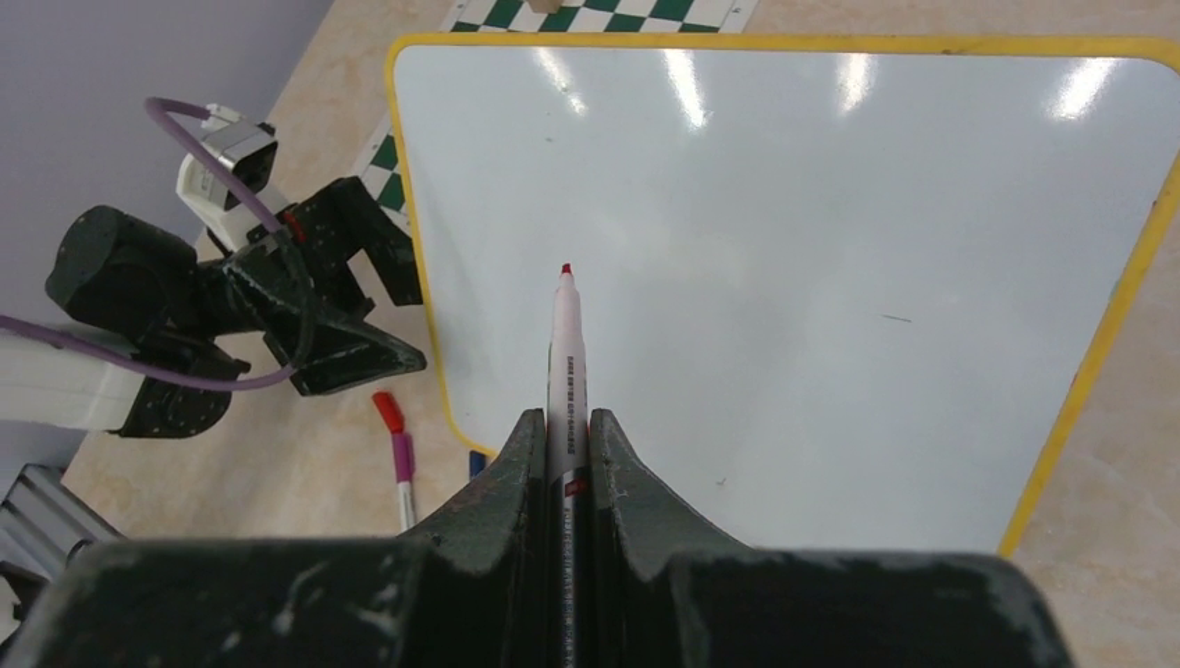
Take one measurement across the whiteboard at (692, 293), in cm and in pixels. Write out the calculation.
Real size ≈ 34.4 cm
Edge pixels: (426, 284), (1107, 307)
Apparent size = √((1107 − 426)² + (307 − 284)²) = 681 px
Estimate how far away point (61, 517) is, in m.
0.615
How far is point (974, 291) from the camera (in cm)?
23.7
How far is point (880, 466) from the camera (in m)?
0.295
